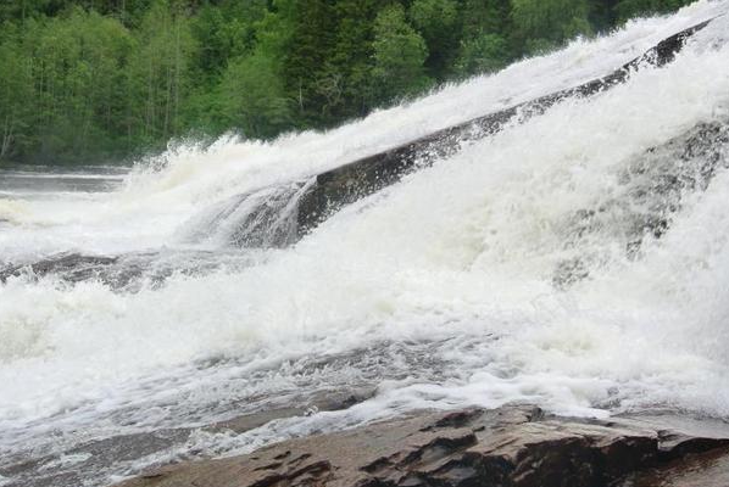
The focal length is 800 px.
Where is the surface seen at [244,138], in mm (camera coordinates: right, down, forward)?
(-8348, -7336, 55449)

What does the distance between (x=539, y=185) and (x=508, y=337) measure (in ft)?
12.5

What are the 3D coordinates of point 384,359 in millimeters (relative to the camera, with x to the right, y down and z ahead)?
(163, 952, 6629)

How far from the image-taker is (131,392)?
6440mm

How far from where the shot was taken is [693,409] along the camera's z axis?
533 centimetres

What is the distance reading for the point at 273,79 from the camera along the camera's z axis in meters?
56.7

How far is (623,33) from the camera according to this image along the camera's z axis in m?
21.2

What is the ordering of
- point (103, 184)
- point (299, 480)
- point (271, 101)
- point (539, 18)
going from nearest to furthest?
1. point (299, 480)
2. point (103, 184)
3. point (539, 18)
4. point (271, 101)

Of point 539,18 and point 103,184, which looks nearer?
point 103,184

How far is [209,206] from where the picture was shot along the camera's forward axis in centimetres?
1521

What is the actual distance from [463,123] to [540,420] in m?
9.48

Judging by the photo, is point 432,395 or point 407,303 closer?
point 432,395

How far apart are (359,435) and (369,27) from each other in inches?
2049

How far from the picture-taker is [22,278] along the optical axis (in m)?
10.0

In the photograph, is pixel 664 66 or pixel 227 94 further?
pixel 227 94

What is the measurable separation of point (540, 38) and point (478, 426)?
45.9 meters

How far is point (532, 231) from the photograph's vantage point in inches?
384

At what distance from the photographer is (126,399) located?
6254 millimetres

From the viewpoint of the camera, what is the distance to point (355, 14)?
55.2m

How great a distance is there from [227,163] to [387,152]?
11.9 m

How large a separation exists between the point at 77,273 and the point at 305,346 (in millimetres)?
4601

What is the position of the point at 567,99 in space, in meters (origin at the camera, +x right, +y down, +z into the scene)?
(3.31, -2.36, 13.14)

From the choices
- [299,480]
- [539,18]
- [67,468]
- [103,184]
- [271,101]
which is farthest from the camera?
[271,101]
